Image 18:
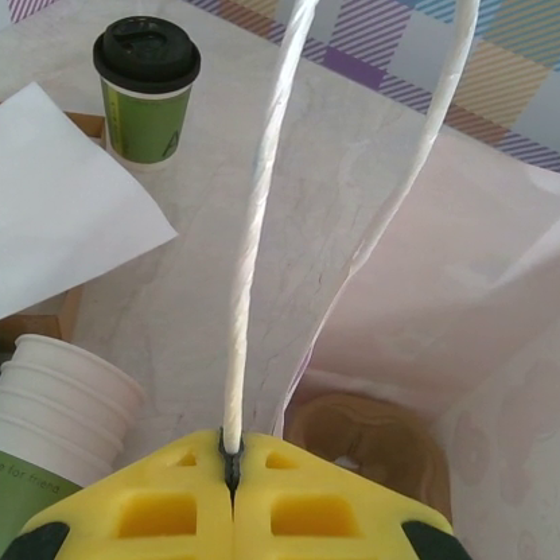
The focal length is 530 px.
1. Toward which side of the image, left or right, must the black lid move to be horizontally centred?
right
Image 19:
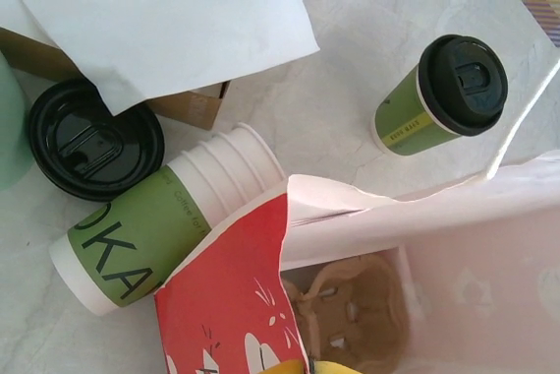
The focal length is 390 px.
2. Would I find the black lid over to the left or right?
right
